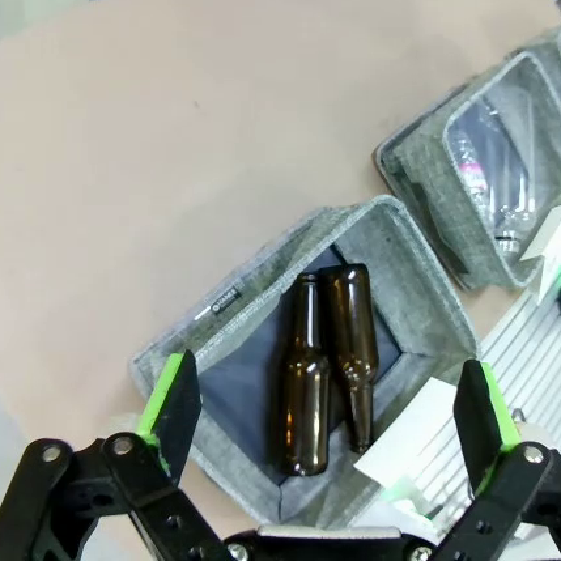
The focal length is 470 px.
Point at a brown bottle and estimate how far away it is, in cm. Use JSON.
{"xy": [306, 370], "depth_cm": 45.3}
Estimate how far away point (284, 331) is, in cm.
48.1
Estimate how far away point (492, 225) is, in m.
0.616
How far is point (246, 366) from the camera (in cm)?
46.0
